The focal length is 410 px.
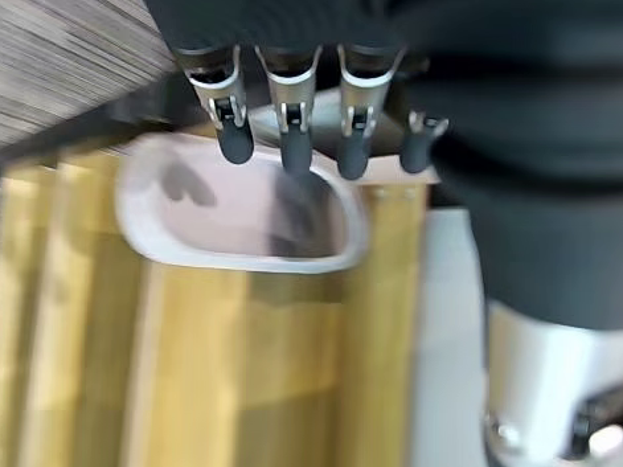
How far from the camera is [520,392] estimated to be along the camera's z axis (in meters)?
0.062

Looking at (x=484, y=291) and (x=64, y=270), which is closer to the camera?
(x=484, y=291)

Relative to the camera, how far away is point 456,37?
2.04 inches

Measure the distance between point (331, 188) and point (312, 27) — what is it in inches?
8.70

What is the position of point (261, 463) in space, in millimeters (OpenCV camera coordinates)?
(-40, 184, 328)

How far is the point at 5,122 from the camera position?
54.9 centimetres

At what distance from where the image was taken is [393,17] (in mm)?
61

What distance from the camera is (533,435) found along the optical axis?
2.47 inches

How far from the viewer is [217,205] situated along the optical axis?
9.95 inches

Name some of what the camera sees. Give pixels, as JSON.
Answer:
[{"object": "single grey slipper", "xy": [241, 213]}]

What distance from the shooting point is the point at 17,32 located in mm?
555

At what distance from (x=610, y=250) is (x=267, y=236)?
0.796 ft

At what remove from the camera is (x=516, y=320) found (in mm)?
58

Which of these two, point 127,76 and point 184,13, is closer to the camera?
point 184,13

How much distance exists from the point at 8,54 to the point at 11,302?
306 mm

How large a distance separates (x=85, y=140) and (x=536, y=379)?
308 millimetres

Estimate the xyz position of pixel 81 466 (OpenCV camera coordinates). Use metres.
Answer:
(-0.203, 0.207, 0.376)

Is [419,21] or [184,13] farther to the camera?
[184,13]
